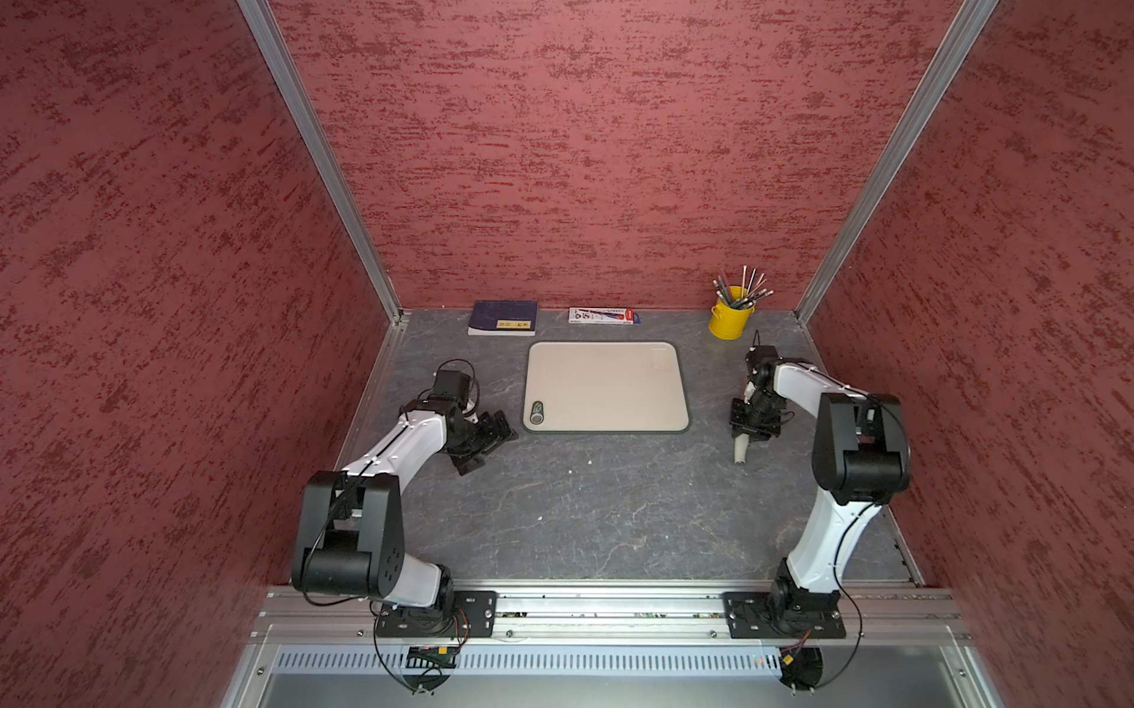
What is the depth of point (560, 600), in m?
0.779
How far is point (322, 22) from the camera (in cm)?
73.6
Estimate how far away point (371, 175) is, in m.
0.957
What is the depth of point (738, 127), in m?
0.869
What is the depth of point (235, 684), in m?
0.703
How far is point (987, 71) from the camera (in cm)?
71.4
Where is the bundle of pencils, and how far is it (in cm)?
(753, 287), 110.6 cm
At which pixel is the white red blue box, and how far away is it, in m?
(588, 315), 1.202 m
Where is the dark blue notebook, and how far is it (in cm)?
(487, 317), 120.9 cm
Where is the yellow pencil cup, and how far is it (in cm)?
(728, 321), 114.1 cm
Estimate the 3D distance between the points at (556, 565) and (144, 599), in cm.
58.6
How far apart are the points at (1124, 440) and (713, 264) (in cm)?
77.2
